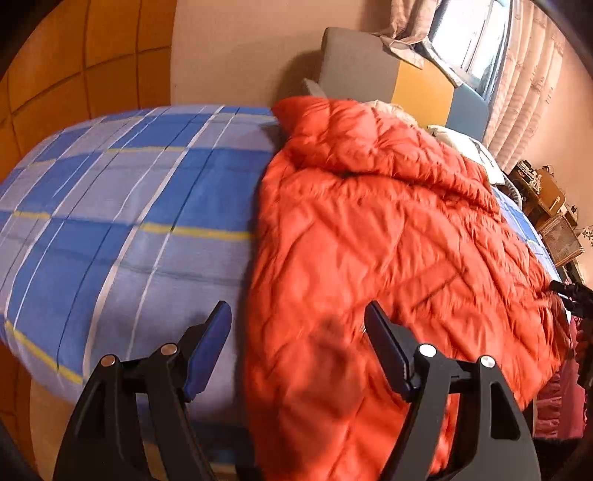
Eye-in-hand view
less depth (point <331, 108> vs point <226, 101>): Point <331, 108>
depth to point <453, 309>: 15.6 cm
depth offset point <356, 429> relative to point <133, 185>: -12.4 cm
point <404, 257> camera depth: 18.8 cm
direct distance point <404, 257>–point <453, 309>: 6.6 cm
